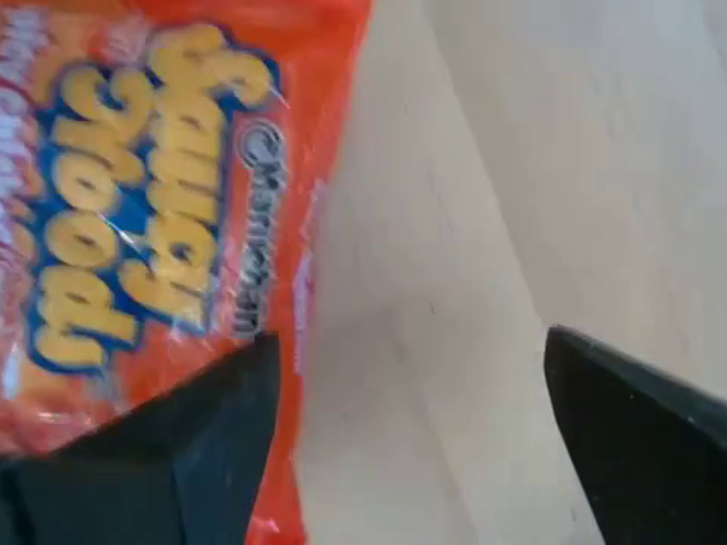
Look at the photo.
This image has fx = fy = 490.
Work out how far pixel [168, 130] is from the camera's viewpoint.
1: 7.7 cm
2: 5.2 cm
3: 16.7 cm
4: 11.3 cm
4

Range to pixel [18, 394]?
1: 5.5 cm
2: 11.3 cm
2

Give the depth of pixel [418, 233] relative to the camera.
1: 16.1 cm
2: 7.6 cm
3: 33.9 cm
1

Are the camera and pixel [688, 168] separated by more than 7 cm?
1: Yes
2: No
1

